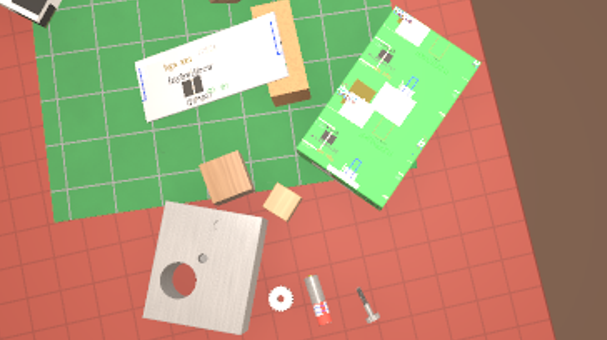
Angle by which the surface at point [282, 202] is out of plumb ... 89°
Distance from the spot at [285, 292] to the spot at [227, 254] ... 0.086 meters
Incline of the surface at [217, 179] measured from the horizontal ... 0°
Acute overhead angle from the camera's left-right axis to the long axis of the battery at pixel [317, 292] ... 72°
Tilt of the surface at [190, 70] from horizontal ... 26°
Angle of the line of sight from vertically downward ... 6°
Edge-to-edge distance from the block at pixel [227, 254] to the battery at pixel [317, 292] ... 0.048 meters
